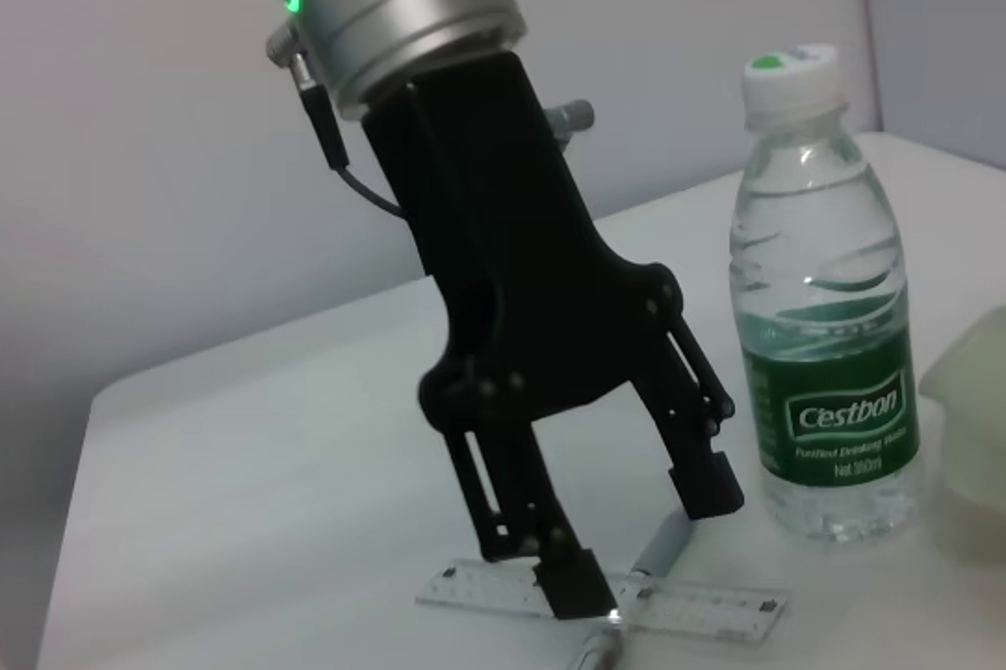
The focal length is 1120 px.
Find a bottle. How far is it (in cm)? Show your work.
Pixel: (817, 271)
Edge pixels: (780, 52), (861, 539)
Span in pixels = √((861 - 780)² + (539 - 52)²) = 494 px
Physical span ≈ 18.0 cm
Depth = focal length × physical span / span in pixels = 1120 × 18.0 / 494 = 40.8 cm
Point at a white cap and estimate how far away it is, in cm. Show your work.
Pixel: (789, 86)
Edge pixels: (784, 51), (800, 120)
Span in pixels = √((800 - 784)² + (120 - 51)²) = 71 px
Physical span ≈ 2.3 cm
Depth = focal length × physical span / span in pixels = 1120 × 2.3 / 71 = 36.3 cm
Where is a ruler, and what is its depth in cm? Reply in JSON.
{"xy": [669, 605], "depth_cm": 41.7}
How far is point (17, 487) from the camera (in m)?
0.814
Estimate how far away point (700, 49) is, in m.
0.800
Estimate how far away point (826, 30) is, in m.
0.810
